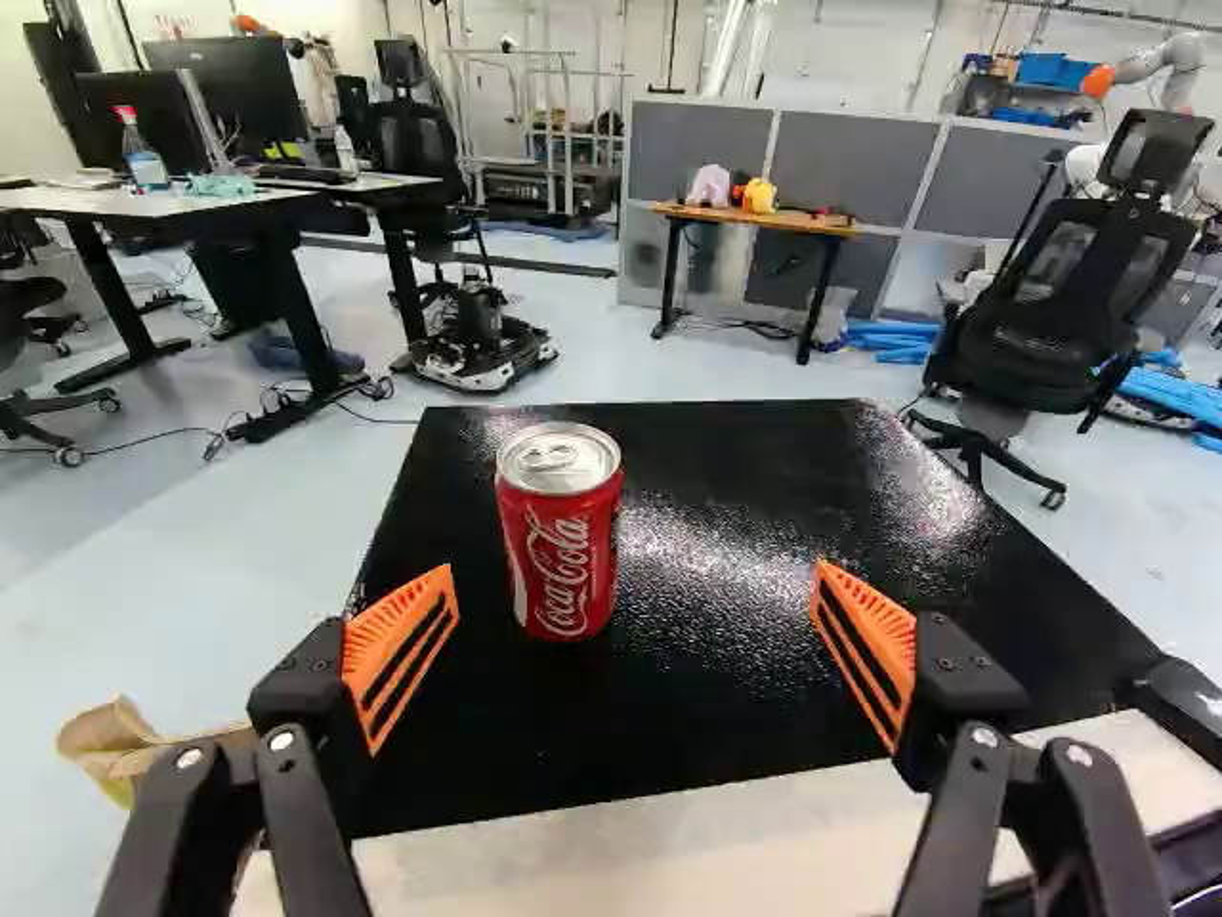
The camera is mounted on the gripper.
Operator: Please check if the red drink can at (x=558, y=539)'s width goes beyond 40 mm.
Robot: yes
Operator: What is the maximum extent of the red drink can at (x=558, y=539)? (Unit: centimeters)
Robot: approximately 11.6 cm
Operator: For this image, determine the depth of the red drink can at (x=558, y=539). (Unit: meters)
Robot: approximately 0.207 m
